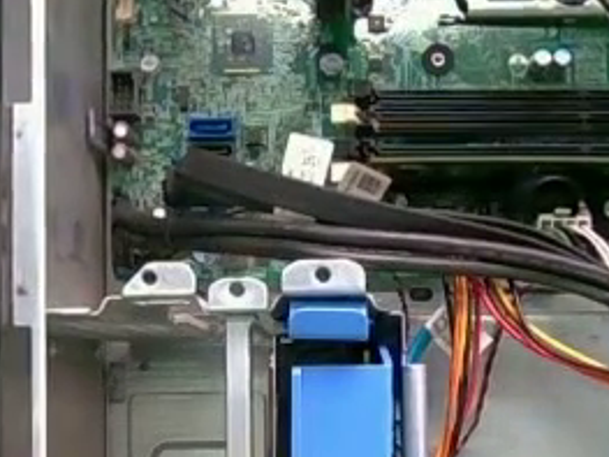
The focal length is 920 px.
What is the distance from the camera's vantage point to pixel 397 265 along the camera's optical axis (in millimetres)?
260

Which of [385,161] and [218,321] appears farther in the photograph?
[385,161]

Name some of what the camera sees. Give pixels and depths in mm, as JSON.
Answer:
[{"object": "disk", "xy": [343, 423], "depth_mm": 185}]

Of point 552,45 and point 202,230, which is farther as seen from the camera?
point 552,45

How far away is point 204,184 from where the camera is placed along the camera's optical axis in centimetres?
27.6

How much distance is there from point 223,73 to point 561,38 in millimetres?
124

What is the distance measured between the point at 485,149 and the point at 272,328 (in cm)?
16.1

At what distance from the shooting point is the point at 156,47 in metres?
0.345

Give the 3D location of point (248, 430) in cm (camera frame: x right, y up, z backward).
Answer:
(-1.2, -4.3, -19.1)

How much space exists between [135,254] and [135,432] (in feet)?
0.222

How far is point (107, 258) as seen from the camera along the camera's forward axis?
330 mm

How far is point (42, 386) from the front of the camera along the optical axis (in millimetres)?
179

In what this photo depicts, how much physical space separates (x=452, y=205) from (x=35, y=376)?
0.181 m

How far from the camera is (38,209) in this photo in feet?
0.607

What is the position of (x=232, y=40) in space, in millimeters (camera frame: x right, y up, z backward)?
(-26, 67, -345)

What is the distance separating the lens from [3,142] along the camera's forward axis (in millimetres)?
183

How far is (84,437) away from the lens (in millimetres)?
301

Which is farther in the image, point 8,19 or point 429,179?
point 429,179
